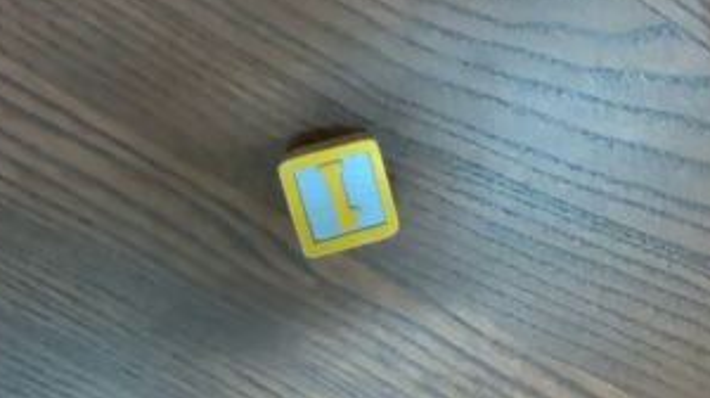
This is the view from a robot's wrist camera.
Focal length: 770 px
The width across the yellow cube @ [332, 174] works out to 3.0 centimetres.
